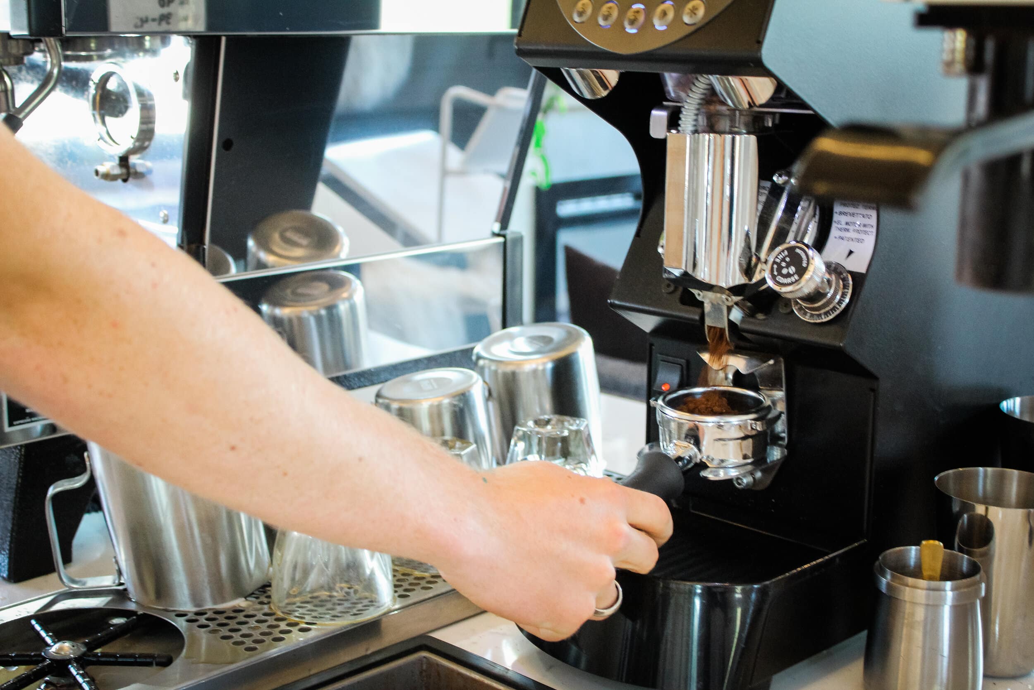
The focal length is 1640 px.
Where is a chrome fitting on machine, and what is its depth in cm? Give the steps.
Pixel: (809, 282)
Edge pixels: (772, 253), (843, 308)
Size in the image = sqrt((843 - 772)^2 + (308 - 253)^2) = 90 px
True size: about 5.0 cm
Distance from the camera = focal length * true size / size in the image = 1640 * 5.0 / 90 = 91.1 cm
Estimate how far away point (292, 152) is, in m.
1.267
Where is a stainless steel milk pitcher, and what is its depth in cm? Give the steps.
Pixel: (166, 540)
Edge pixels: (51, 486), (264, 581)
Size in the image = sqrt((264 - 51)^2 + (581 - 486)^2) = 233 px
True size: about 14.8 cm
Distance from the camera = focal length * true size / size in the image = 1640 * 14.8 / 233 = 104.2 cm
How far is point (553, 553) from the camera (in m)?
0.868
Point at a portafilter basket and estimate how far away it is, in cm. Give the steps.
Pixel: (716, 427)
Edge pixels: (657, 421), (771, 433)
Size in the image = sqrt((771 - 657)^2 + (433 - 421)^2) = 115 px
True size: about 6.9 cm
Distance from the camera = focal length * true size / size in the image = 1640 * 6.9 / 115 = 98.4 cm
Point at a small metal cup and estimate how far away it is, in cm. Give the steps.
Pixel: (540, 376)
Edge pixels: (475, 366), (599, 386)
Size in the image = sqrt((599 - 475)^2 + (386 - 366)^2) = 126 px
True size: about 9.2 cm
Distance from the camera = focal length * true size / size in the image = 1640 * 9.2 / 126 = 119.7 cm
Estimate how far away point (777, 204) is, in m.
0.956
